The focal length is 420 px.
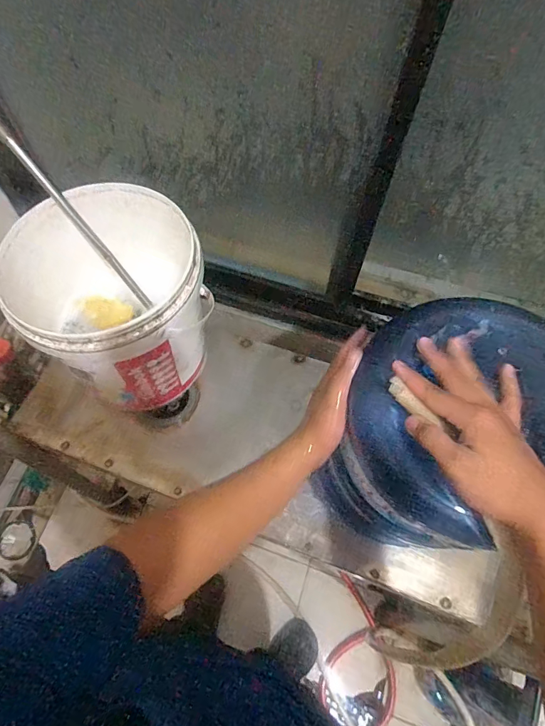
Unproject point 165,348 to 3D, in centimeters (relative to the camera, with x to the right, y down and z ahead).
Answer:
(-17.2, -2.2, 65.9)

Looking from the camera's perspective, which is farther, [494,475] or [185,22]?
[185,22]

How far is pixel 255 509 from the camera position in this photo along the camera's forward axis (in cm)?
44.5

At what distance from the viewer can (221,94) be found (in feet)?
1.85

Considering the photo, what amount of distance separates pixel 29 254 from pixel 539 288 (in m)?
0.81

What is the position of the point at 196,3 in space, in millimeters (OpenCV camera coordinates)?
(-93, -435, 508)

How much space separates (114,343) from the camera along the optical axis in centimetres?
56.6

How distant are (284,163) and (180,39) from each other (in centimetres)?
20.2

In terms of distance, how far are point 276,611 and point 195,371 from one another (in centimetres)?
86.4

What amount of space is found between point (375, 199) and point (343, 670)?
1257mm

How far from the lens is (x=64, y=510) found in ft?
4.36

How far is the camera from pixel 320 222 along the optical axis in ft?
2.35

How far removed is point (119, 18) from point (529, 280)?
0.70 metres

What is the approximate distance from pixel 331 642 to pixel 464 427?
3.790 ft

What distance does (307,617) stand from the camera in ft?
4.13

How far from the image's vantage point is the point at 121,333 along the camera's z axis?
1.838 feet

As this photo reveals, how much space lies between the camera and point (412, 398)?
40.3 centimetres

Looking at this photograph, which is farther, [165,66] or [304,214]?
[304,214]

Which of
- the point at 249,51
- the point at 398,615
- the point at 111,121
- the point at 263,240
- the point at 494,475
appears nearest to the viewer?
the point at 494,475

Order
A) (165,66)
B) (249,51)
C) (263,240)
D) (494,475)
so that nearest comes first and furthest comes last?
(494,475) → (249,51) → (165,66) → (263,240)

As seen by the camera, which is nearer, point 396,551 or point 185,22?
point 185,22

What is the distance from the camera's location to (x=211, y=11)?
1.652ft

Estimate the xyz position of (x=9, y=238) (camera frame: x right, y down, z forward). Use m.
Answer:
(-0.404, -0.192, 0.620)
